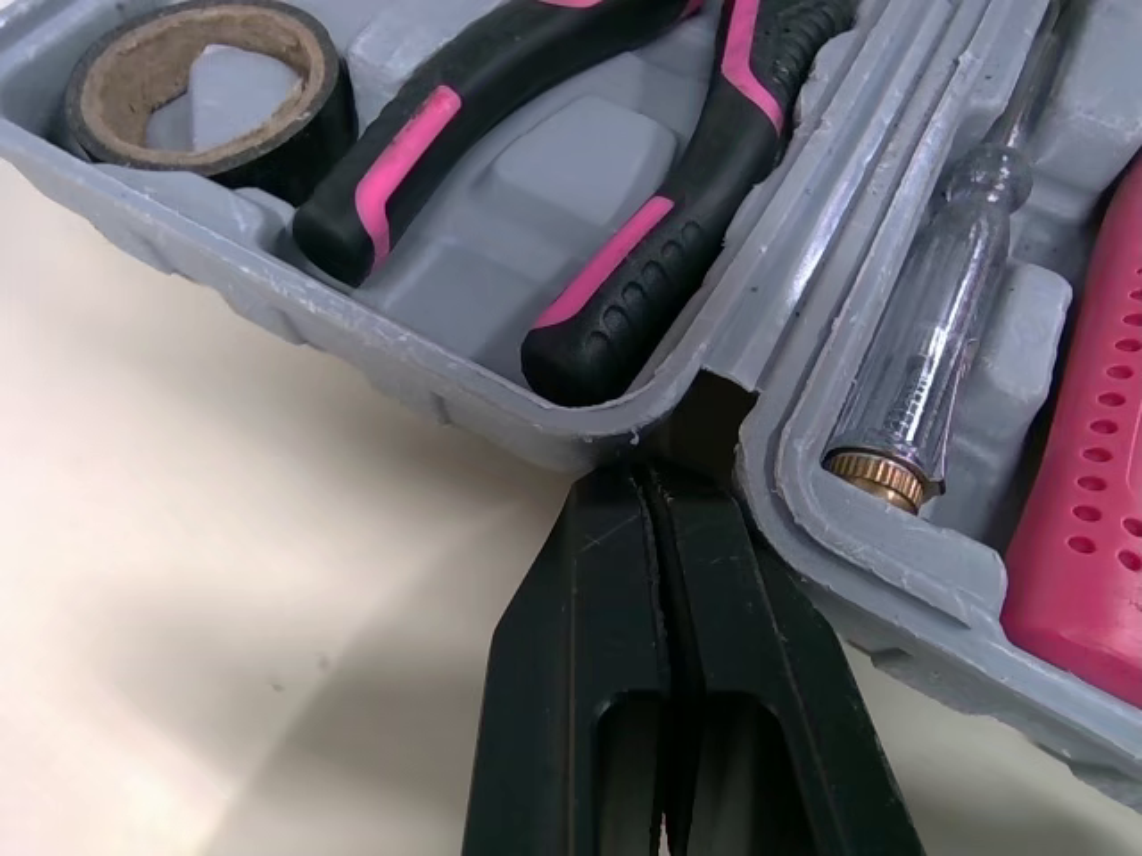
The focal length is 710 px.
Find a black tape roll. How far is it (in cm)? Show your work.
Location: (306, 109)
Edge pixels: (80, 57), (350, 118)
Span in pixels = √((350 − 80)² + (118 − 57)²) = 277 px
Physical span ≈ 4.3 cm
Depth = focal length × physical span ÷ span in pixels = 710 × 4.3 ÷ 277 = 11.0 cm
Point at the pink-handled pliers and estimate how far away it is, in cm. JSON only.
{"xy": [587, 270], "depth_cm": 9.4}
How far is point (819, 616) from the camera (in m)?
0.065
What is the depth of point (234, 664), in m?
0.100
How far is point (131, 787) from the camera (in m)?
0.093
